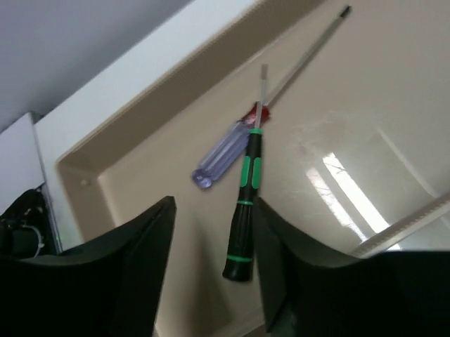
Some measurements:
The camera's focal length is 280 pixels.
For lining up with the black-and-green screwdriver at (246, 203), which lateral direction is correct for the gripper?
(1) right (2) left
1
i want the blue-handled screwdriver at (219, 160) where the black-and-green screwdriver at (246, 203) is. how far left/right, up/down and forward/back in camera terms?
(1) 0.017 metres right, 0.028 metres up, 0.015 metres back (2) 0.017 metres right, 0.028 metres down, 0.015 metres back
2
